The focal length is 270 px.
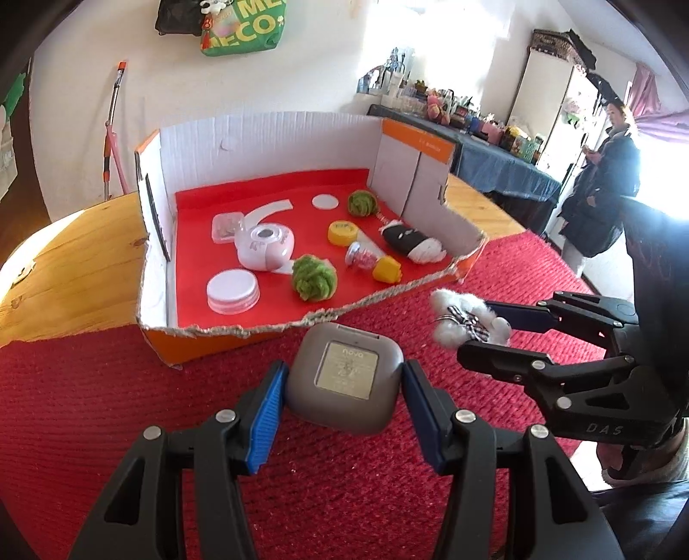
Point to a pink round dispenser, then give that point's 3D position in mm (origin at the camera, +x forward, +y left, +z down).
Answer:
(267, 248), at (198, 60, -40)

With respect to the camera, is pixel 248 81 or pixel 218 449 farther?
pixel 248 81

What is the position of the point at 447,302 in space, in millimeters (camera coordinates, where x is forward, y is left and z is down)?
(154, -63, 2)

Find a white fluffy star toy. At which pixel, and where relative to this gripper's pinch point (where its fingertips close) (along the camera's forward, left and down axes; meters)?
[467,321], offset (0.012, -0.072, -0.022)

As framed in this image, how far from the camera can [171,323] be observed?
15.9cm

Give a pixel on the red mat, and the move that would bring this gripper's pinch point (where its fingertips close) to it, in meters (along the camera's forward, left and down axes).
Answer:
[129, 414], offset (-0.016, 0.136, 0.038)

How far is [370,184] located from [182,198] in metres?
0.250

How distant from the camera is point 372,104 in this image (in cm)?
112.0

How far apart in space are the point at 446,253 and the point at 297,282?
0.545 ft

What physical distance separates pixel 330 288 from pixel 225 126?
0.703 ft

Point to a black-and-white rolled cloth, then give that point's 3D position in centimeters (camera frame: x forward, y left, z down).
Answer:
(409, 244), at (23.6, -6.0, -5.1)

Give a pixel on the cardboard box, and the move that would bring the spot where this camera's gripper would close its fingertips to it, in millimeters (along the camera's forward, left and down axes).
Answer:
(276, 134), offset (122, 78, -223)

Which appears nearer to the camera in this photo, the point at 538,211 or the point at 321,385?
the point at 321,385

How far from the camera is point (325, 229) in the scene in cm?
27.1

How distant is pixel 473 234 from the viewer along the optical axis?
0.229m

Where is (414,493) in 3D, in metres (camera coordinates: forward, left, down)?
(0.118, -0.040, 0.112)

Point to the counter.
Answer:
(78, 254)

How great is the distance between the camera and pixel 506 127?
118.2 cm

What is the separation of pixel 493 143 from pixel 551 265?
1312mm

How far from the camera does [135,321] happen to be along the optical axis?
0.162 metres

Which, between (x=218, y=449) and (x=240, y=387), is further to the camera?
(x=240, y=387)

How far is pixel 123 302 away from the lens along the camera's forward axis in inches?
6.71

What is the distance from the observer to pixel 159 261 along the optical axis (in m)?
0.175
